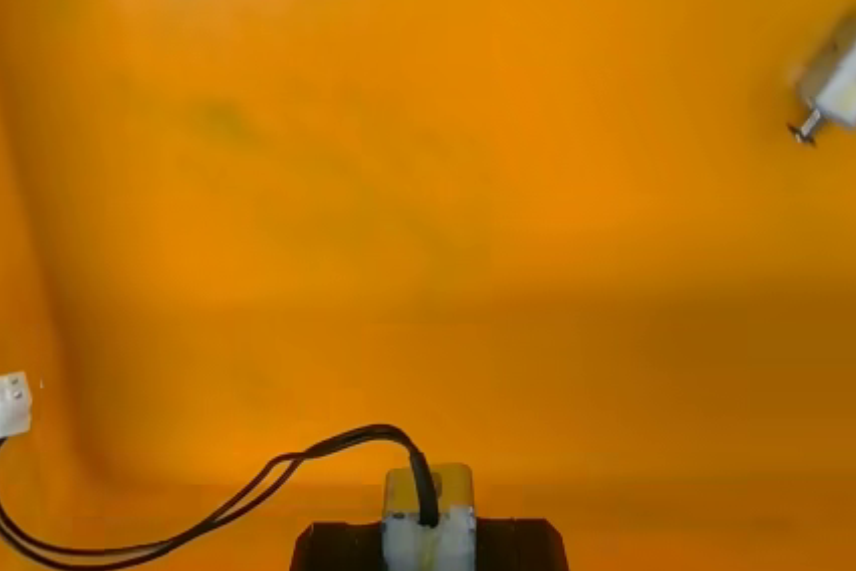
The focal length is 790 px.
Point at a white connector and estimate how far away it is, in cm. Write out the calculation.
Location: (11, 403)
Edges: (5, 376), (5, 437)
Size in pixels = 437 - 376 = 61 px
Real size ~ 1.5 cm
Depth = focal length * real size / size in pixels = 790 * 1.5 / 61 = 19.4 cm
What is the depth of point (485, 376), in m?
0.19
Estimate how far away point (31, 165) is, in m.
0.18
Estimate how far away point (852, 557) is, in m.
0.18
